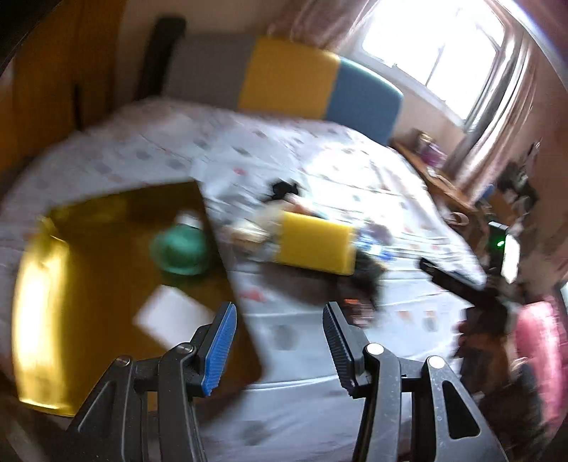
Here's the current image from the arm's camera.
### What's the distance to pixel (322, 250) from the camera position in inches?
11.2 inches.

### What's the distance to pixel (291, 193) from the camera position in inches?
14.2 inches.

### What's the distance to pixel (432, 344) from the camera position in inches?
11.4 inches.

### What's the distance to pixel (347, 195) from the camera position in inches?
19.5 inches.

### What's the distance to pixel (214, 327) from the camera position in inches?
3.6 inches.

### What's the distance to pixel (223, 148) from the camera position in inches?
19.1 inches.

